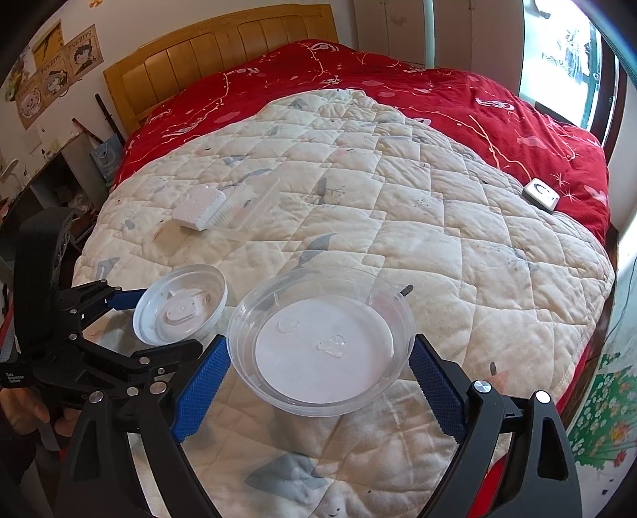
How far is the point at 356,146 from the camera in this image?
0.358 metres

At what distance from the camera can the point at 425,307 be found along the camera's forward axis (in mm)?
153

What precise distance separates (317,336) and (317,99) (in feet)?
2.018

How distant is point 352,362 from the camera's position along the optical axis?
0.391 ft

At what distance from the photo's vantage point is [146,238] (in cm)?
27.8

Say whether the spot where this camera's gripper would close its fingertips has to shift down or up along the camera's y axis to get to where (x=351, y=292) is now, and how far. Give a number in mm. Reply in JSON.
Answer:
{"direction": "up", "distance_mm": 23}

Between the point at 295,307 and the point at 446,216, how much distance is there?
189mm

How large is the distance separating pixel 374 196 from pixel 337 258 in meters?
0.114

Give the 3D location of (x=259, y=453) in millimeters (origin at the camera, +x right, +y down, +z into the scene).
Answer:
(-37, 117, 122)

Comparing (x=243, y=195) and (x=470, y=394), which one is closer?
(x=470, y=394)

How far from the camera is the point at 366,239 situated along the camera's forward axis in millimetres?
212

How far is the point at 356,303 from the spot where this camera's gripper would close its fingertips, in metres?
0.031

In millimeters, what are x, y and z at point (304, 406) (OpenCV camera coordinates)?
(-6, 66, 106)

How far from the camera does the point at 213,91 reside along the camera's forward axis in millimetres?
966

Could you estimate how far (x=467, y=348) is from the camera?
0.134 meters

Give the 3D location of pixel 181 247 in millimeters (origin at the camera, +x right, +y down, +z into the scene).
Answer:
(-164, -29, 263)

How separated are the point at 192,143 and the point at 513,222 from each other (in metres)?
0.625

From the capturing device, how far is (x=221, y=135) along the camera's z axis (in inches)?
18.09

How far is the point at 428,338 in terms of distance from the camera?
143mm

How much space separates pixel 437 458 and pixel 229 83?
1554mm

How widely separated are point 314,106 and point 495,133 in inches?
17.35

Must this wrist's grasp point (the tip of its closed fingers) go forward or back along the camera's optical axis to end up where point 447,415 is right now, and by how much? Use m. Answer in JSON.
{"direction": "back", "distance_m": 0.062}

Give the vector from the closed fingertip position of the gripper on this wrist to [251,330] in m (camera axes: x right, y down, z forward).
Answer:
(-0.040, -0.002, 0.006)

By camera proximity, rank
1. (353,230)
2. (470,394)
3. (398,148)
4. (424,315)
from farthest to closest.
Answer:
(398,148) > (353,230) > (424,315) > (470,394)

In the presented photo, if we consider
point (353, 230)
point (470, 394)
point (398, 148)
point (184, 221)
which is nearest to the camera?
point (470, 394)

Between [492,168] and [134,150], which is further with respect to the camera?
[134,150]

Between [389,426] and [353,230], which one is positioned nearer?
[389,426]
